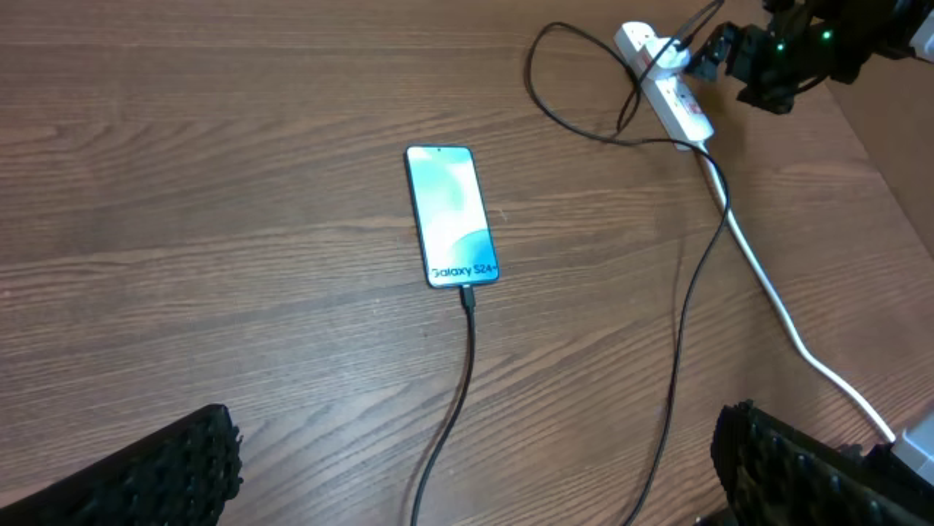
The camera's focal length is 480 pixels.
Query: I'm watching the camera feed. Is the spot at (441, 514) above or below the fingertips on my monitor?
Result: below
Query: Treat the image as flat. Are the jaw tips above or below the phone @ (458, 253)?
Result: below
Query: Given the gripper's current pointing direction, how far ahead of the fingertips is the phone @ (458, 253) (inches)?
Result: 14.2 inches
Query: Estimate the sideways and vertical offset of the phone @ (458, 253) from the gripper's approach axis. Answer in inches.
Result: 0.4 inches left, 5.0 inches down
